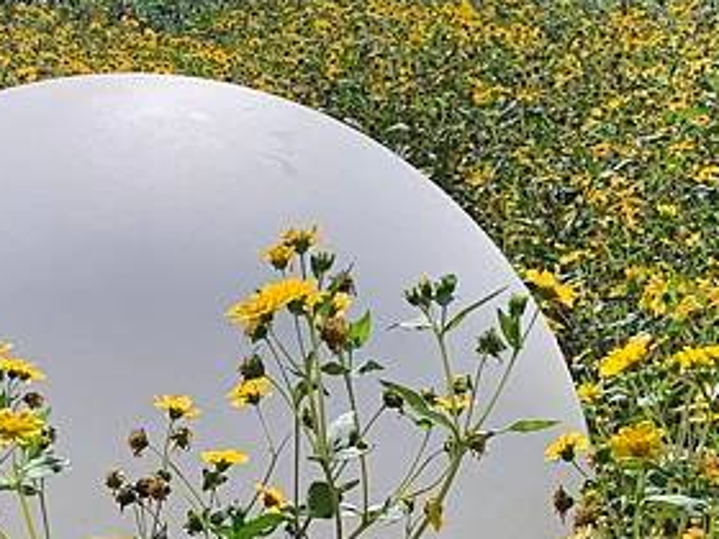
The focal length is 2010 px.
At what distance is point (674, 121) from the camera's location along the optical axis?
6061 millimetres

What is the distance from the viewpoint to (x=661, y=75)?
24.3ft

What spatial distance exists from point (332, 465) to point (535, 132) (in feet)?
14.8

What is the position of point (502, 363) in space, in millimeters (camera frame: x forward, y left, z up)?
(2949, -209, -138)

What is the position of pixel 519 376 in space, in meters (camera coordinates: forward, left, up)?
(2.95, -0.24, -0.16)

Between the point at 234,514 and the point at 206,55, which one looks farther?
the point at 206,55

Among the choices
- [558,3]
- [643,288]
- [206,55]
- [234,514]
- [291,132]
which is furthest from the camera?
[558,3]

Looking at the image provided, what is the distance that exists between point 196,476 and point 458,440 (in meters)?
0.61

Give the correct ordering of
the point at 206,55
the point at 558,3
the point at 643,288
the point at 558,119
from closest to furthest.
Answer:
the point at 643,288 < the point at 558,119 < the point at 206,55 < the point at 558,3

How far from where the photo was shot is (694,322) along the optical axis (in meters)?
3.82

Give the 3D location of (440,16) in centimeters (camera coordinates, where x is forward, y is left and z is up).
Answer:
(845, -34, 105)

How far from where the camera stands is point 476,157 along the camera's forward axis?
6.43 metres

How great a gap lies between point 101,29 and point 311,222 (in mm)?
7531

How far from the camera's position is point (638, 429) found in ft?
7.17

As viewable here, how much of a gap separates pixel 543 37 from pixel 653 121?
2.37 metres

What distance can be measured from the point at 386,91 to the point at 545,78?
2.05 feet

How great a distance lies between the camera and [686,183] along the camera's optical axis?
17.7ft

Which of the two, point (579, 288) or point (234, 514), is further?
point (579, 288)

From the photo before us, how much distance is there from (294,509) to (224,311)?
675 millimetres

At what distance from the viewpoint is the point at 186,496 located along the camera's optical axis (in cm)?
278

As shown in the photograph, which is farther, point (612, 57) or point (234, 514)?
point (612, 57)

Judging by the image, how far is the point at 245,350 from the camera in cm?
272

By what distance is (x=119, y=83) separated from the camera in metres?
3.29
